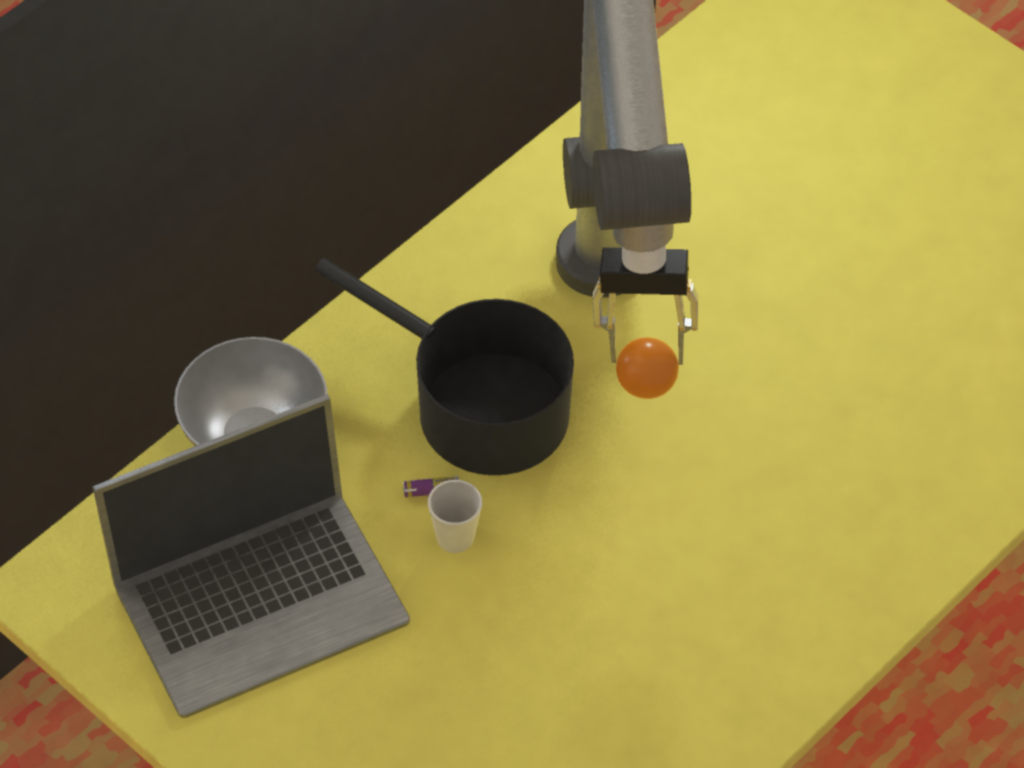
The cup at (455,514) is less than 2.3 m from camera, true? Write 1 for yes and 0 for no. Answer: 0
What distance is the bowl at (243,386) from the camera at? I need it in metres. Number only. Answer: 4.11
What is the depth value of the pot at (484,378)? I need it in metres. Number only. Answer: 4.14
